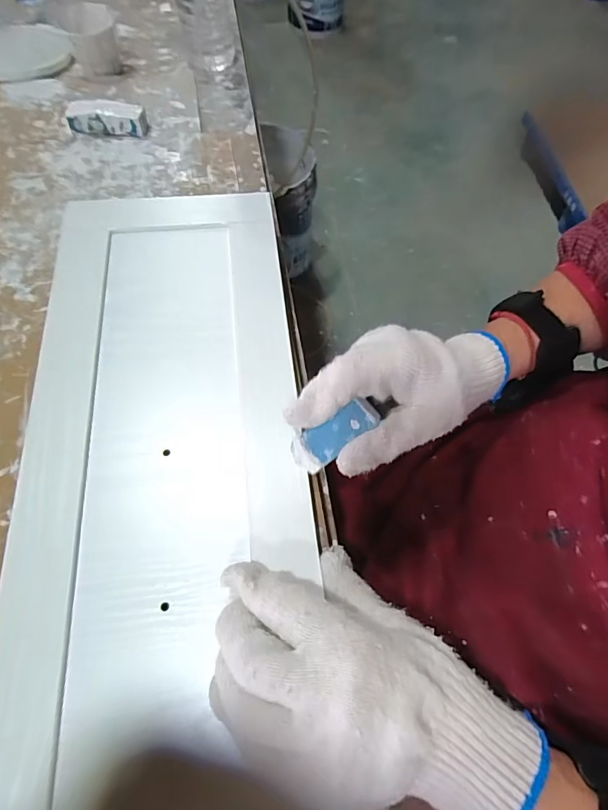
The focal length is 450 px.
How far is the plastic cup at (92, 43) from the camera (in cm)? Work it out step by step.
Edges: (83, 2), (102, 76)
Real size ≈ 8.4 cm
Size in the image = √((102 - 83)² + (76 - 2)²) = 76 px
Distance = focal length × real size / size in the image = 450 × 8.4 / 76 = 49.7 cm
